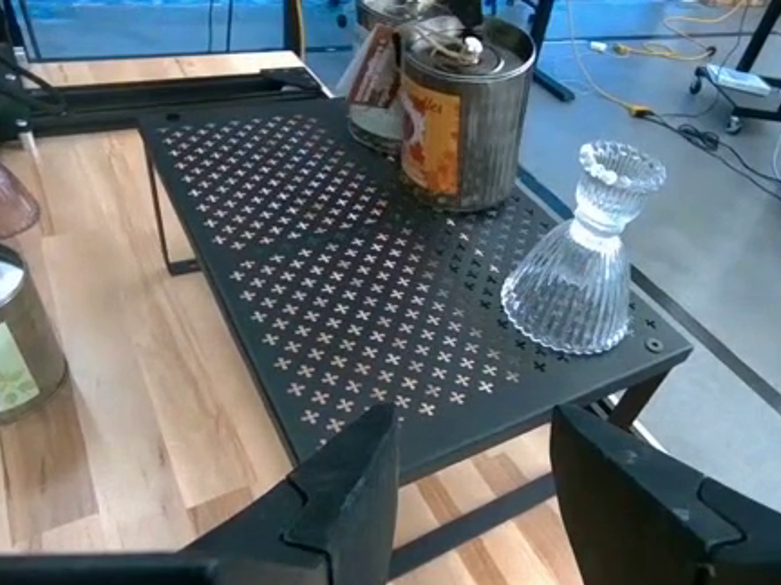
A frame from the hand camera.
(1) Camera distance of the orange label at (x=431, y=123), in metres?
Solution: roughly 0.330 metres
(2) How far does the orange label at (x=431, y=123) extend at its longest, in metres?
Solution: roughly 0.058 metres
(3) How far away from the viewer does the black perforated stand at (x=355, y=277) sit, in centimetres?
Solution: roughly 30.9 centimetres
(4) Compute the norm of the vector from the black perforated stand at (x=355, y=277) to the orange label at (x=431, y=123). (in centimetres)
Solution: roughly 9.9 centimetres
